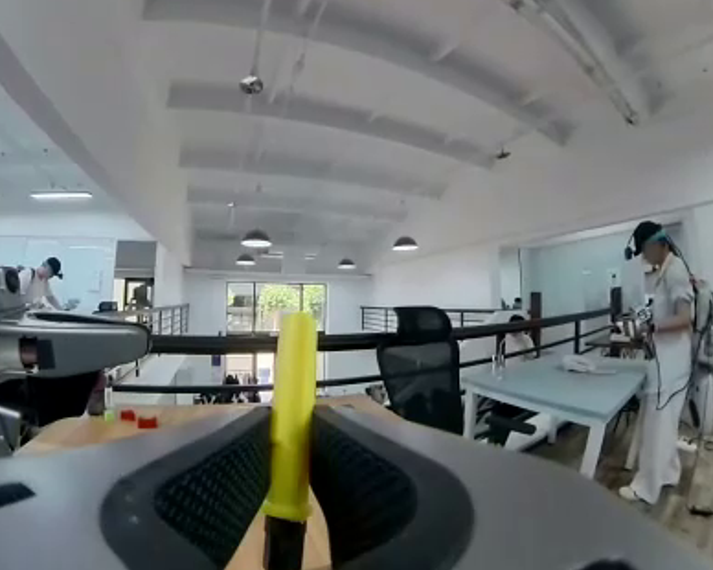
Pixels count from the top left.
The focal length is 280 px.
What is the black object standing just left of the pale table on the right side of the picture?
It is an office chair with a black mesh back.
the depth at the spot at pixel (109,70) (metres)?
1.19 m.
Which one is deeper in the image, the spot at pixel (96,225) or the spot at pixel (414,87)?
The spot at pixel (96,225).
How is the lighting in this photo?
The room is brightly and fairly evenly lit, with daylight coming through the window at the far end.
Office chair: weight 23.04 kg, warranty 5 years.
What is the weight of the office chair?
23.04 kg
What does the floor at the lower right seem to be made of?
It seems to be made of wood or wood-look planks.
How much distance separates the camera from the point located at (289,429) (metres)?
0.11 m.
I wonder if the spot at pixel (164,236) is further away from the camera than the spot at pixel (456,76). Write 1 for yes and 0 for no.
1
